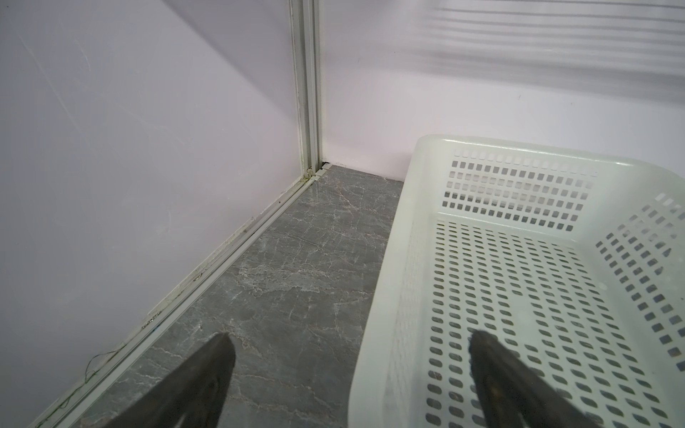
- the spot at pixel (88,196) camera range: 0.197 meters
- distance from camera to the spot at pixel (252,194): 0.380 meters
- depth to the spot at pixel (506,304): 0.245 meters
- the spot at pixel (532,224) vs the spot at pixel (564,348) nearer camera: the spot at pixel (564,348)
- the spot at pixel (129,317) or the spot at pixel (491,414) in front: the spot at pixel (491,414)
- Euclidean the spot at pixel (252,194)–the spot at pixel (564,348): 0.406 meters
